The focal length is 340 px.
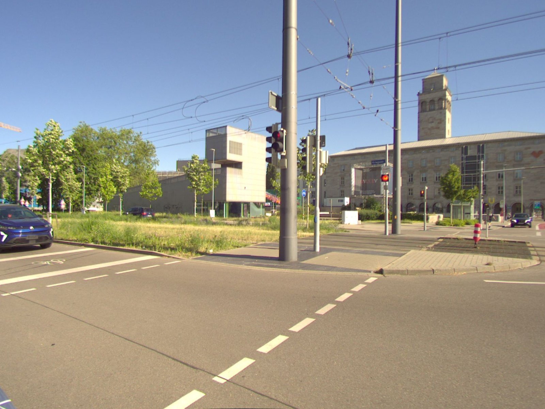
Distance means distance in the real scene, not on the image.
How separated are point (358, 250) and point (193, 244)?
5450 mm

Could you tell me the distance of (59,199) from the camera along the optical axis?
217ft

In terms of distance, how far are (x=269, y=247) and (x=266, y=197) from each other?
163ft

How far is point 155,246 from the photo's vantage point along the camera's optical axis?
36.4ft

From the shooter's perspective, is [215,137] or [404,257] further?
[215,137]

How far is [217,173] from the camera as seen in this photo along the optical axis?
165ft

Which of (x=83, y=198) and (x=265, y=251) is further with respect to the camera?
(x=83, y=198)

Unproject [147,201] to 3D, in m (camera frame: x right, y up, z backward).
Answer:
(-23.12, 0.52, -61.15)

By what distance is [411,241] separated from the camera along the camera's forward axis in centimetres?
1427

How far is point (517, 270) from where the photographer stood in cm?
764

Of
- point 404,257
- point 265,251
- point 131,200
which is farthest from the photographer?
point 131,200

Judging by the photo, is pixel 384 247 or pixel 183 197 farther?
pixel 183 197

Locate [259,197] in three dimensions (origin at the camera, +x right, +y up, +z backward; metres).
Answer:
(-2.13, 1.20, -55.70)

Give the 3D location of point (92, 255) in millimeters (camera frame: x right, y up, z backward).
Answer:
(-5543, -1521, -10085)

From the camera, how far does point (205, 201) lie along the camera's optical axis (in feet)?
170

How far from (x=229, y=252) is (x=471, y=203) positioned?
1924 inches

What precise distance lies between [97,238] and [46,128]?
8.80 m

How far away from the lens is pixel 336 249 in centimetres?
1064

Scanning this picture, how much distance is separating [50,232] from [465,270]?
494 inches

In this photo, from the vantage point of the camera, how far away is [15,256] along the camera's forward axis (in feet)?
32.5

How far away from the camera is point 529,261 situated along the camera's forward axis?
27.3 ft

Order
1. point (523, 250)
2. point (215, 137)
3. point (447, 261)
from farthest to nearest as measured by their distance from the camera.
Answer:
point (215, 137), point (523, 250), point (447, 261)

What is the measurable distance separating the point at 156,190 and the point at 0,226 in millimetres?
41738
